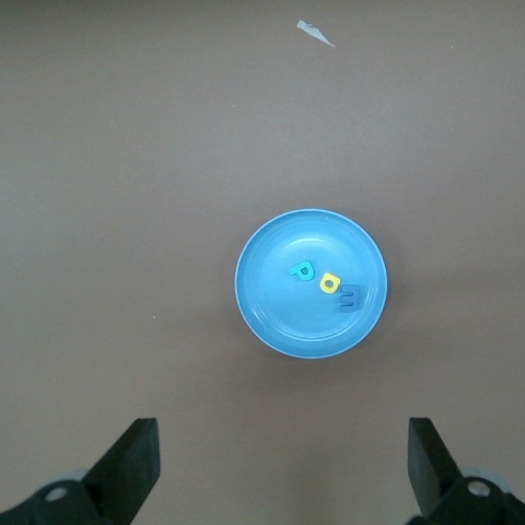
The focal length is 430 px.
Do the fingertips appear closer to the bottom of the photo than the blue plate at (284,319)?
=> yes
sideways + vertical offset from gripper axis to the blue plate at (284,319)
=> left: 27mm, down: 45mm
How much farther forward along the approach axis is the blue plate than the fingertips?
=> about 407mm
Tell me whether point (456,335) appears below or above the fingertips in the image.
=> above
